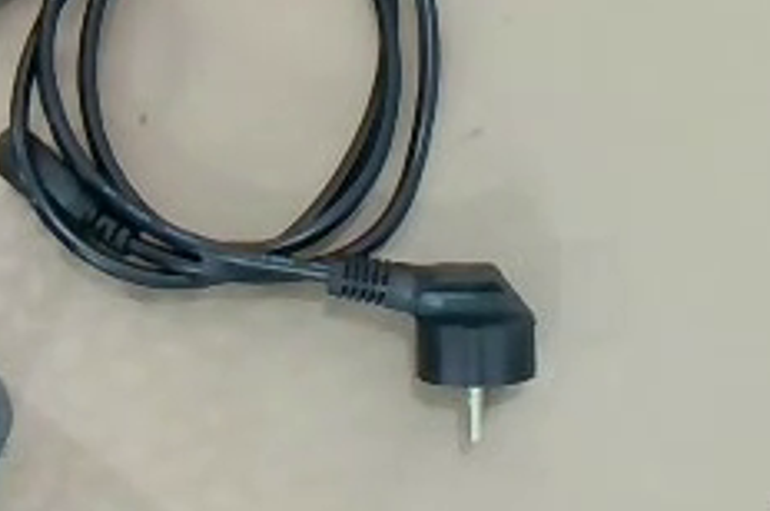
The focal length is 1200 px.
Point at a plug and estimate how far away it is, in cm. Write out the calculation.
Position in the image: (472, 346)
Endpoints: (415, 347), (501, 269)
Size in the image = √((501 - 415)² + (347 - 269)²) = 116 px
True size ≈ 3.5 cm
Depth = focal length · true size / size in the image = 1200 · 3.5 / 116 = 36.2 cm
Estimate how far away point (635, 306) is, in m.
0.393
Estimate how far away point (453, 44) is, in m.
0.417
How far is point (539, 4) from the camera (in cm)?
42.1
